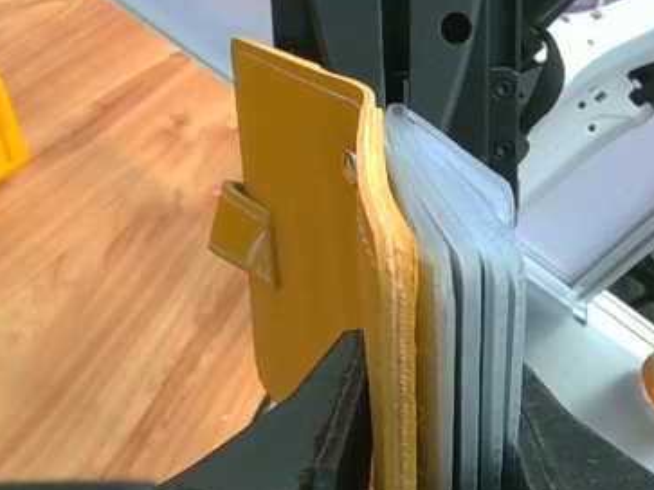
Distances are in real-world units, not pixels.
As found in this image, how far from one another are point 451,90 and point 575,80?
0.744 ft

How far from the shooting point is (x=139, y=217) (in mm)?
684

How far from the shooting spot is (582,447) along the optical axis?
87 mm

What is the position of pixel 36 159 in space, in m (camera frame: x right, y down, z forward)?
(-0.231, -0.069, 0.670)

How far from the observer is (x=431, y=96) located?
0.615ft

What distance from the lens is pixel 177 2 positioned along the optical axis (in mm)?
931

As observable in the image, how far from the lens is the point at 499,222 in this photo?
96mm

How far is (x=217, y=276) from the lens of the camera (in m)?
0.686

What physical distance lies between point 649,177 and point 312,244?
0.785m

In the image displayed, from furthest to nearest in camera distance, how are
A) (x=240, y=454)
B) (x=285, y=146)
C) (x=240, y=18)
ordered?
(x=240, y=18) → (x=285, y=146) → (x=240, y=454)

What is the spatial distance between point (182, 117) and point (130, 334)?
0.268 metres

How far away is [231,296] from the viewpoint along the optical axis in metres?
0.680

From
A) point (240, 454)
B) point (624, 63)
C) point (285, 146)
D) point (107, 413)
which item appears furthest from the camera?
point (107, 413)

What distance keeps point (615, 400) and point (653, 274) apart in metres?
1.860

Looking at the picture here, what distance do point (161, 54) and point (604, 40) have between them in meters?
0.554

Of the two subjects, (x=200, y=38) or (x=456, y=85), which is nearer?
(x=456, y=85)

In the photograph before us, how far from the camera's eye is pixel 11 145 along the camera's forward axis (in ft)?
2.008

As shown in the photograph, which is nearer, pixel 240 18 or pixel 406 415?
pixel 406 415

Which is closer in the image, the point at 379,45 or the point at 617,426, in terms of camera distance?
the point at 379,45

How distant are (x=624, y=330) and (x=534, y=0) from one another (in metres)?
0.777

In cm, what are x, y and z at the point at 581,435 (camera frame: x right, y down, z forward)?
(3.1, 2.3, 9.0)

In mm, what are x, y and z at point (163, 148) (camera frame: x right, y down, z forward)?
(-148, -89, 752)

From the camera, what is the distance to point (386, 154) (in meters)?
0.113
